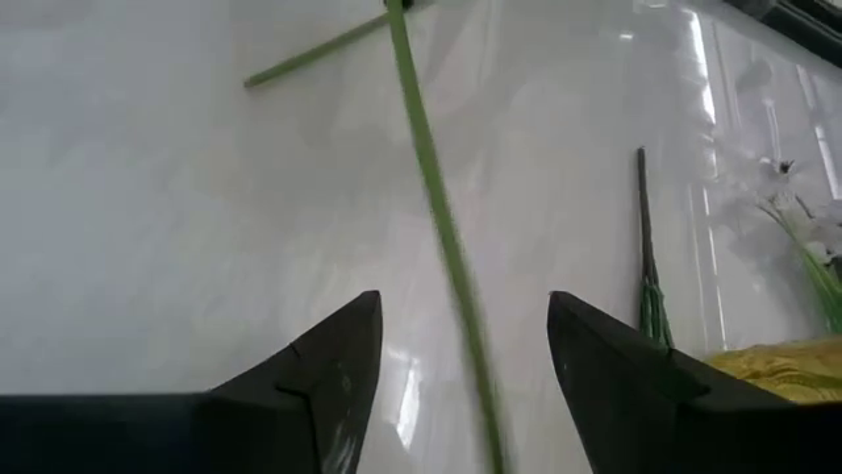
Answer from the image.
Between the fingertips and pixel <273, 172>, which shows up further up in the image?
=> pixel <273, 172>
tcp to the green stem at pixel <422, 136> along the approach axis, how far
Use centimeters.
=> approx. 14.3 cm
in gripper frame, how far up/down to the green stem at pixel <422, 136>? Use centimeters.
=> up 2.7 cm
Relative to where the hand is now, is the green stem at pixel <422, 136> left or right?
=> left
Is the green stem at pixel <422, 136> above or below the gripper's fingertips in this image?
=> above
